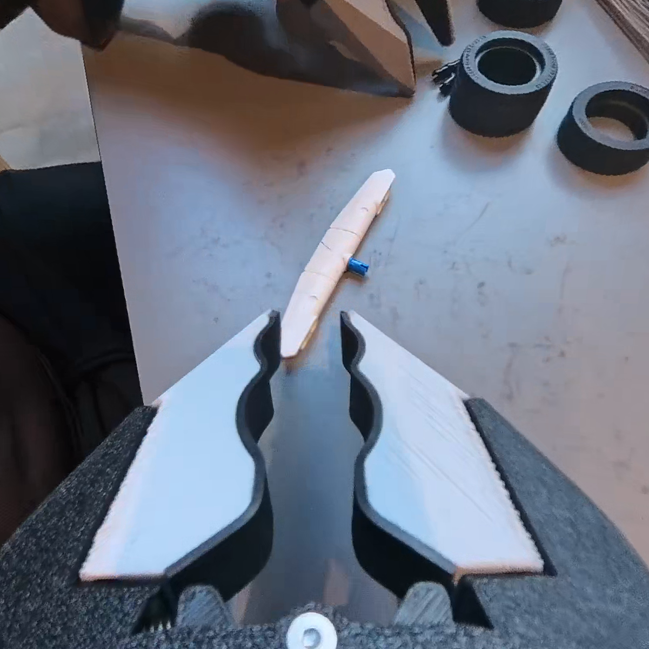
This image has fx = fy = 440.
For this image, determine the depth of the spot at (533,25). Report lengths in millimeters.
around 251 mm

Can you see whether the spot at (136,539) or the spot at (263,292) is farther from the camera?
the spot at (263,292)

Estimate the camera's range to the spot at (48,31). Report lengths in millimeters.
around 1418 mm

